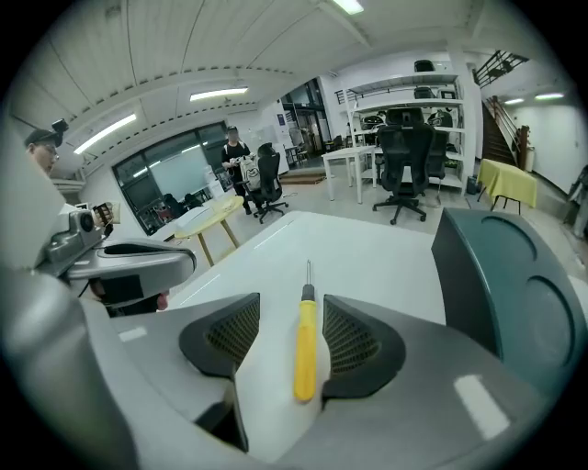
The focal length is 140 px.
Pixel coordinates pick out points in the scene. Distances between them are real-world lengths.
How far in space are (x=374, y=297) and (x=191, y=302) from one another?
29.0 cm

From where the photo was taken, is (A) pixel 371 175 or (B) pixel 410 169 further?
(A) pixel 371 175

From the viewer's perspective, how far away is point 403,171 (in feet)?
3.426

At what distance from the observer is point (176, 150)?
10.130ft

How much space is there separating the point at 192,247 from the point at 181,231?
1.945 m

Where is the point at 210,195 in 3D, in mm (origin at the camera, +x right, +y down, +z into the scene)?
(-2623, -1092, 4057)

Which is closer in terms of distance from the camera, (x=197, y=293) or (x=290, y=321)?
(x=290, y=321)

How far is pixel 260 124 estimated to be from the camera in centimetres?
404.7

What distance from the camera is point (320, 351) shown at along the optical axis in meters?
0.112

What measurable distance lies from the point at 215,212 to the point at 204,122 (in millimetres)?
4363

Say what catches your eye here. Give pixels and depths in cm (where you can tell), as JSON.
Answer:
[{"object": "worktop", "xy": [377, 251], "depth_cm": 19.4}, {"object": "box", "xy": [514, 285]}]

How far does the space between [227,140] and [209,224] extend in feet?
14.973

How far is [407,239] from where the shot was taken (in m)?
0.192

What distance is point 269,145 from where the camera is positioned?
68.96 inches

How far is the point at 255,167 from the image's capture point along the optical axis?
2.014m

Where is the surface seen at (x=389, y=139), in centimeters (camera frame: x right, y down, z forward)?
(85.7, -79.5, 95.4)

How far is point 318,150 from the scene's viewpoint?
213.96 inches

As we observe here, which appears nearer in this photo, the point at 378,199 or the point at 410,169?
the point at 410,169
